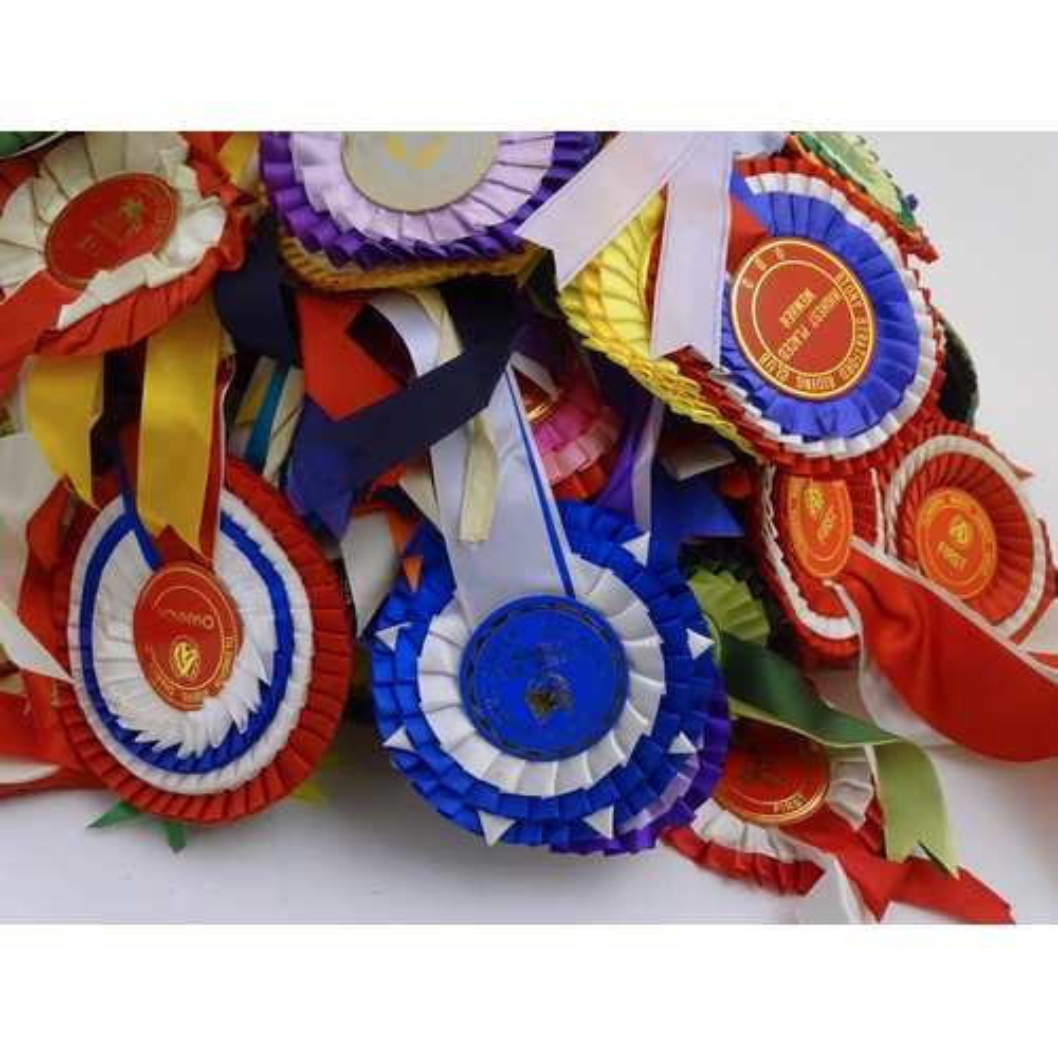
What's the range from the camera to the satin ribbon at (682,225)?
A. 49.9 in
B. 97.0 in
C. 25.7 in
C. 25.7 in
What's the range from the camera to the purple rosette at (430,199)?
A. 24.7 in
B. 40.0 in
A. 24.7 in
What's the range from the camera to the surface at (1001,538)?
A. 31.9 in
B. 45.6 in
A. 31.9 in
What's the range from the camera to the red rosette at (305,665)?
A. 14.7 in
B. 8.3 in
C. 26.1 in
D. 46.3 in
C. 26.1 in
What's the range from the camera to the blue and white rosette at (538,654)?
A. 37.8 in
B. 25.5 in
B. 25.5 in
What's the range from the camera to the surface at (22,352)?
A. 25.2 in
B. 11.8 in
A. 25.2 in
